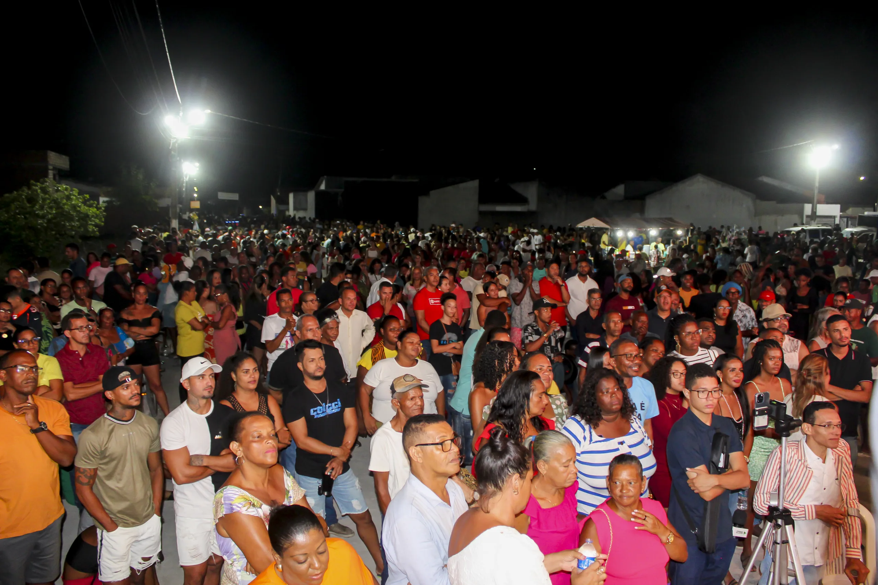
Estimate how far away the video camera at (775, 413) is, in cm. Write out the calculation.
Edge pixels: (754, 421), (801, 421)
Actual size ≈ 30.8 cm
Apparent size = 801 - 754 = 47 px
Focal length ≈ 630 px
Distance = focal length × actual size / apparent size = 630 × 30.8 / 47 = 412.9 cm
